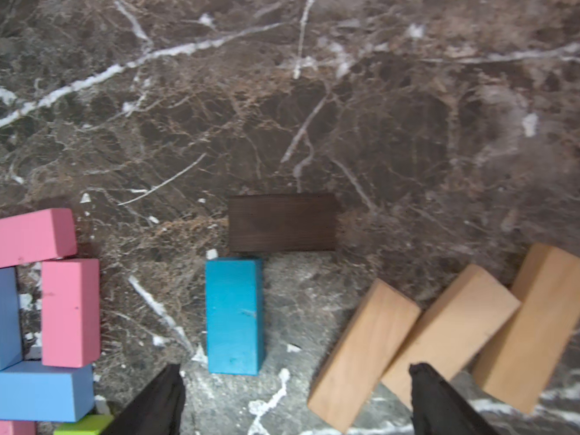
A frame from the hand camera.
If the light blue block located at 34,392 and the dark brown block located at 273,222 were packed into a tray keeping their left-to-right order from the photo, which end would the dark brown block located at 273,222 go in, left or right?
right
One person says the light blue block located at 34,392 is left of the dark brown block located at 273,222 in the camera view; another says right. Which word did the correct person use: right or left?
left
